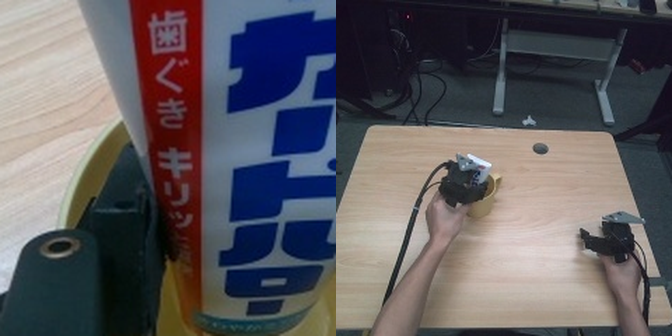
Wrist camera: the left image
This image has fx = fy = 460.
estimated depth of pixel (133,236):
7.7 cm
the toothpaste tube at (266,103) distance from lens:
5.5 cm
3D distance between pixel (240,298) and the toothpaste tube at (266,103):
5.4 cm
